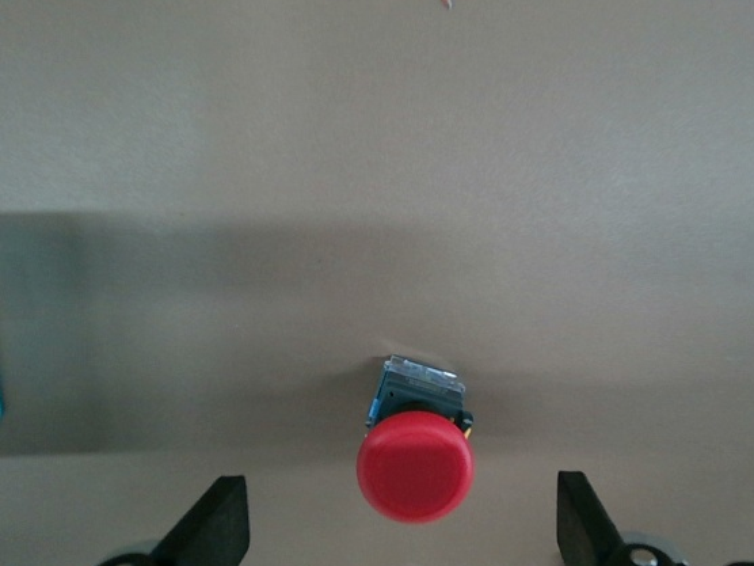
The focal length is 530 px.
### tool tip to the red cap at <414, 463>, in tool frame
I need it in centimeters.
0.2 cm right, then 0.3 cm up, then 0.9 cm forward

